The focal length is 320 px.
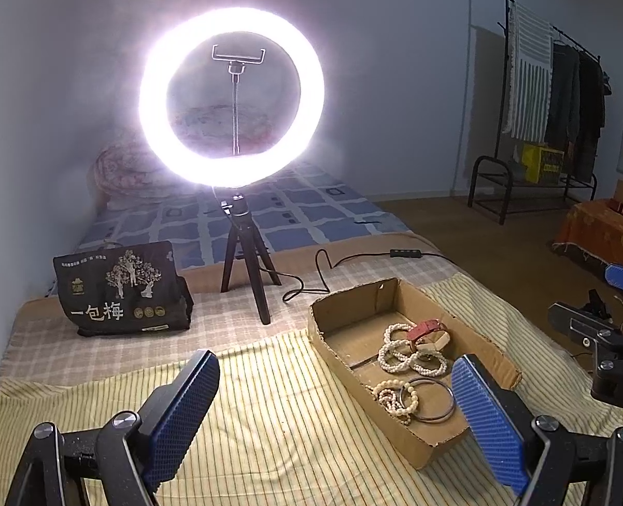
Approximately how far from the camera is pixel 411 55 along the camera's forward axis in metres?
1.627

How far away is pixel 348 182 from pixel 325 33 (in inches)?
36.23

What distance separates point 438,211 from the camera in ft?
6.289

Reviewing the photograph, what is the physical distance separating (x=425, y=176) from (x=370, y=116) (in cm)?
59.7

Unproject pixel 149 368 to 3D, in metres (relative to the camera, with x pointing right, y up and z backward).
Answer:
(-0.235, -0.161, -0.394)

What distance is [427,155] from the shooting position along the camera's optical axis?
1.987 metres

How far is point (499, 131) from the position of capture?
1.602m

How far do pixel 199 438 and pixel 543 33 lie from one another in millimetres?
2589

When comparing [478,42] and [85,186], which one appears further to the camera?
[478,42]

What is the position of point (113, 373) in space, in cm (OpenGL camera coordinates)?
(-29.7, -17.2, -38.2)

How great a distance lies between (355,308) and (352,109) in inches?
61.00

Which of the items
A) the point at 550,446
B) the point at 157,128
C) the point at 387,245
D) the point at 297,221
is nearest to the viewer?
the point at 550,446

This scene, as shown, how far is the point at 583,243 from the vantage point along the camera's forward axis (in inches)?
48.03

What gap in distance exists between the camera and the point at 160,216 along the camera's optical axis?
38.74 inches

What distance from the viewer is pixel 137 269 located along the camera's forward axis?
43.9cm

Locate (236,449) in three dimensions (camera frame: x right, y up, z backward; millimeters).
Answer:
(-87, -215, -297)

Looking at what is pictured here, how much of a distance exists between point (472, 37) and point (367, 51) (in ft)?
2.810

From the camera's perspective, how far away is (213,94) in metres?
1.368

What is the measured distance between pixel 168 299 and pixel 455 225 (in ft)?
5.434

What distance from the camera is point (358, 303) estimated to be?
478 mm

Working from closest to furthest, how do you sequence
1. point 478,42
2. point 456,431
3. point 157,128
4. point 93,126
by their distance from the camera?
1. point 456,431
2. point 157,128
3. point 93,126
4. point 478,42

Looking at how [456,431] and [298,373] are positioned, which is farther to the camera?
[298,373]

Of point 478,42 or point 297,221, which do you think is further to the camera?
point 478,42
